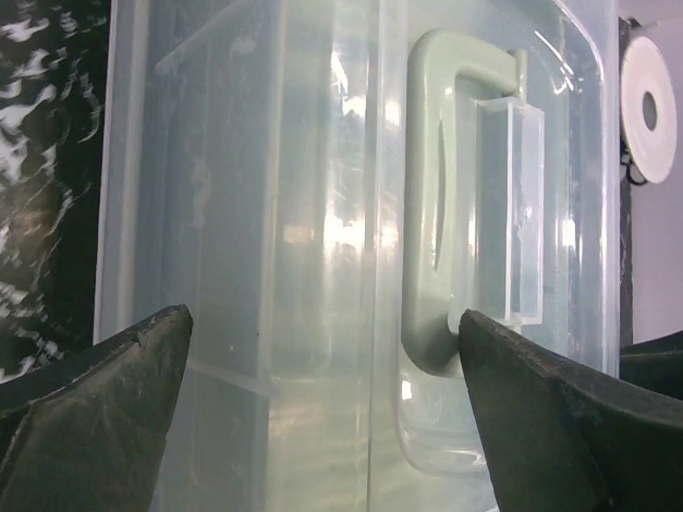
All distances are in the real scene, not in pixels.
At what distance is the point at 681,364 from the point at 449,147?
0.678ft

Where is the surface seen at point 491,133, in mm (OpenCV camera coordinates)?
(54, -44, 171)

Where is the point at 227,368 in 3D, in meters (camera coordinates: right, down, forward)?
(-0.031, 0.030, 0.126)

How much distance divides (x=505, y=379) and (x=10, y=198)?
0.27 metres

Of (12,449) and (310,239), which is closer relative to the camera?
(12,449)

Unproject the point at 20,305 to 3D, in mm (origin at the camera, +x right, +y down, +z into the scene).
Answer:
(-175, 27, 250)

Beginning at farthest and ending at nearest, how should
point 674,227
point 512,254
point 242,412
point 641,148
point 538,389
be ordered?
point 674,227 > point 641,148 > point 512,254 > point 242,412 > point 538,389

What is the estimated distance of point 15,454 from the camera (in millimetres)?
65

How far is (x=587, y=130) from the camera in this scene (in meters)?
0.22

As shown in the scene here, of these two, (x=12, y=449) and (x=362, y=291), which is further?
(x=362, y=291)

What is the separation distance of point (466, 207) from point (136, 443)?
123mm

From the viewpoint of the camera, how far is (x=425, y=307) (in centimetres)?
14.2

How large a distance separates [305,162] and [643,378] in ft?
0.80

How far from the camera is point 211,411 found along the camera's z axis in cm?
12.8

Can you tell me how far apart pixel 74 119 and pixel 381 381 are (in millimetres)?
244

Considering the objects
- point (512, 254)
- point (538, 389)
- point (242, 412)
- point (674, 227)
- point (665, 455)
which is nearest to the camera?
point (665, 455)

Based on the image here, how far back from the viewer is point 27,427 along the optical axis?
0.221 feet

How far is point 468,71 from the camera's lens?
162mm

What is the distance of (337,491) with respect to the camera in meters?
0.12

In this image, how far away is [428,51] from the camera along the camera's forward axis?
14.7 centimetres

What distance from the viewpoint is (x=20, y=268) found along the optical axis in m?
0.25

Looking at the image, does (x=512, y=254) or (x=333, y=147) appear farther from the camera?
(x=512, y=254)

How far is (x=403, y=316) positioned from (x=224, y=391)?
0.183 feet
